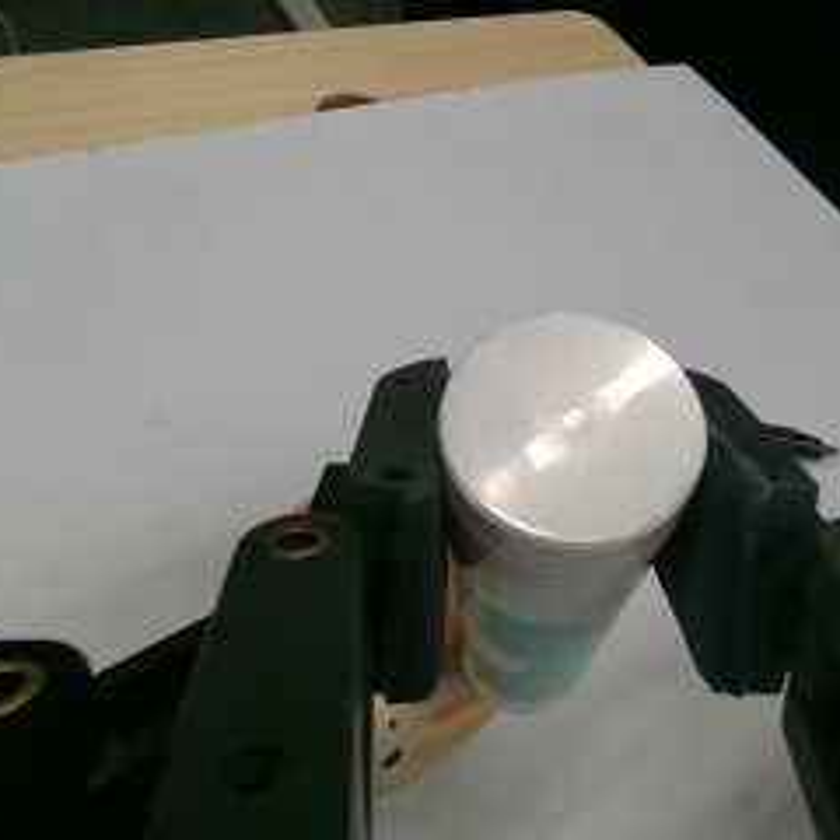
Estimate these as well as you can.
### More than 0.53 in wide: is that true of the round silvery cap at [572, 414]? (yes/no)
Yes.

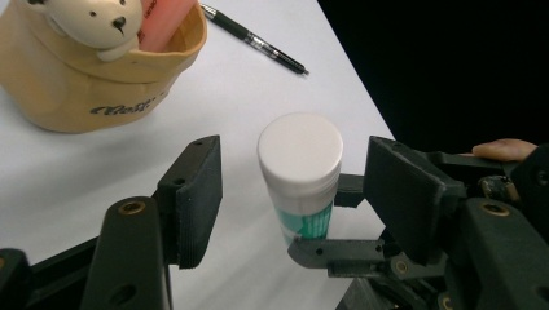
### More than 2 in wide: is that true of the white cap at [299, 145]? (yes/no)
No.

